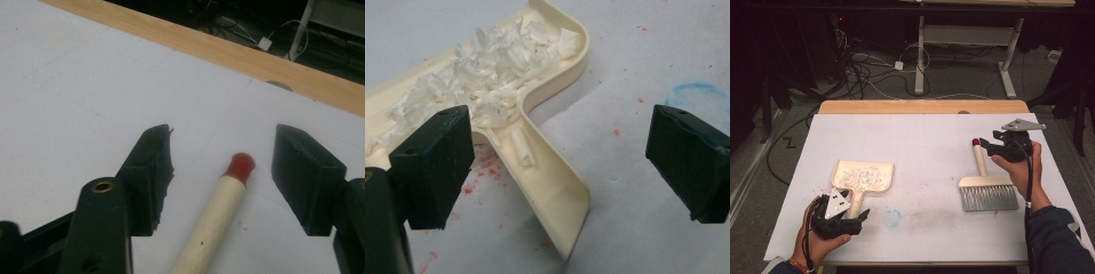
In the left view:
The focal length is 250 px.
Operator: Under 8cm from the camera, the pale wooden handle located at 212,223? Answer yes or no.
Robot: no
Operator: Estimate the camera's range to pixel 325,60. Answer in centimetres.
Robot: 151.3cm
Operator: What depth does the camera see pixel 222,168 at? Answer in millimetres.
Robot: 228mm
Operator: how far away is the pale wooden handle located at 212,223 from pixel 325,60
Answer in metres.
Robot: 1.702m
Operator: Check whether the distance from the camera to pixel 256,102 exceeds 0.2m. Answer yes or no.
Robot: yes
